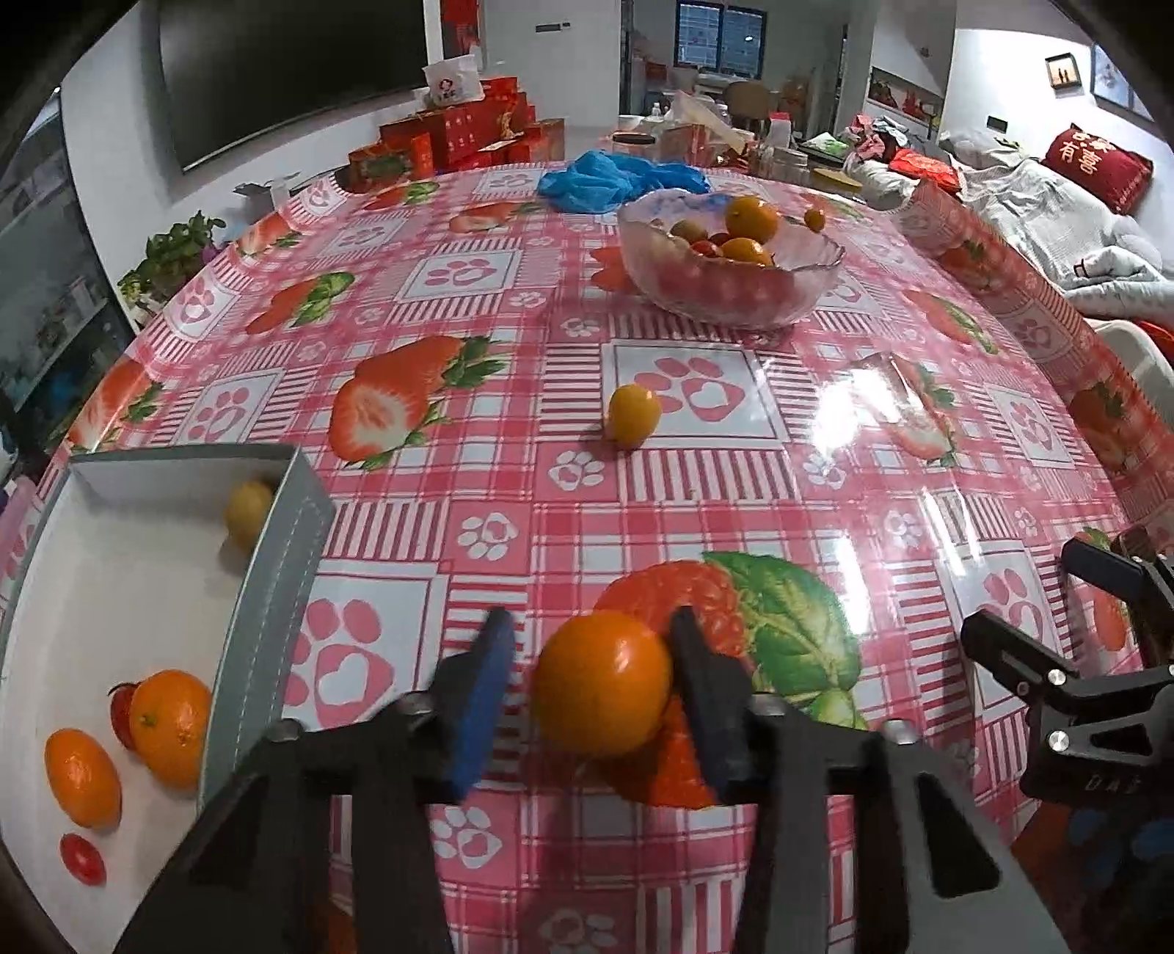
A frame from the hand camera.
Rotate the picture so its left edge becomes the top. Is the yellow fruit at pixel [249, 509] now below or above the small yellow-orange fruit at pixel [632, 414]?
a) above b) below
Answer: a) above
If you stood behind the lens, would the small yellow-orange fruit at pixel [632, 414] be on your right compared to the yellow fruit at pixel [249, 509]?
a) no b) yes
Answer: b) yes
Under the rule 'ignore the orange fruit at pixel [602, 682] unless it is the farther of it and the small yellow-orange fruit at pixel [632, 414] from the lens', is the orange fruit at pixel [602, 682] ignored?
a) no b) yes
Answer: b) yes
